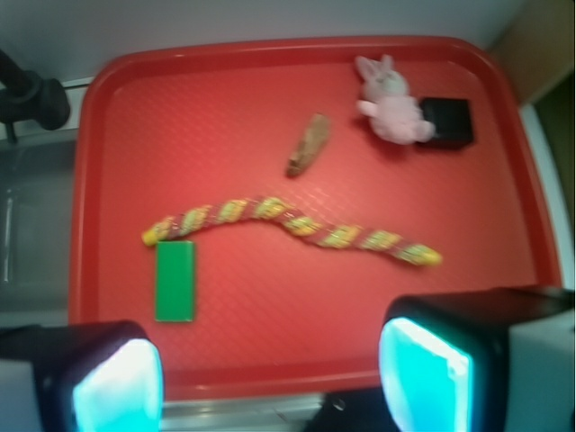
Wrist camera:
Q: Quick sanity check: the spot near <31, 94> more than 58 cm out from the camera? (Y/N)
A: N
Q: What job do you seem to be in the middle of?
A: I seem to be getting ready to pick up or sort small objects on a tray.
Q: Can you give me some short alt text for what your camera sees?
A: A gripper hovers above a red tray holding a few small toys and other objects.
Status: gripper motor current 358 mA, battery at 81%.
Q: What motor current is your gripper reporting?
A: 358 mA
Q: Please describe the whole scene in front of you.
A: I'm looking down at a red tray with a twisted red and yellow rope-like item stretched across it. A green block, a small brown object, a pink and white plush rabbit and a black block are also on the tray. My two gripper fingers, with glowing cyan areas, show at the bottom corners.
